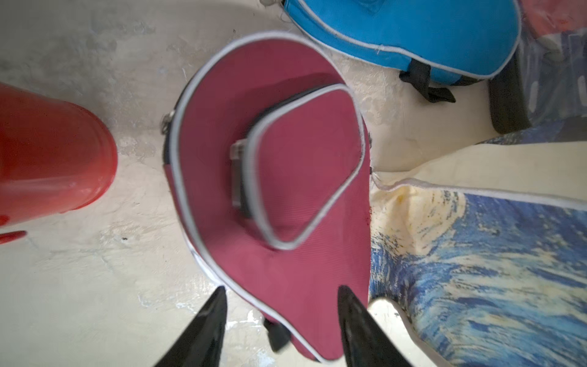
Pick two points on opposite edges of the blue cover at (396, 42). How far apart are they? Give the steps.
Real size ≈ 21.8 cm
Opposite edges: (320, 42), (516, 42)
Apparent size = 516 - 320 = 196 px
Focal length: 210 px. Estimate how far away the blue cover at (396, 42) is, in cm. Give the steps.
Distance from the camera = focal length * real size / apparent size = 210 * 21.8 / 196 = 23.4 cm
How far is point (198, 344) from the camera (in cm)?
6.4
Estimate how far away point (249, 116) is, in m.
0.117
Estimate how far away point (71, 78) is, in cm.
18.0
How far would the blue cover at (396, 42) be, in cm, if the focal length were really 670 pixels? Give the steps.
Distance from the camera = focal length * real size / apparent size = 670 * 21.8 / 196 = 74.5 cm
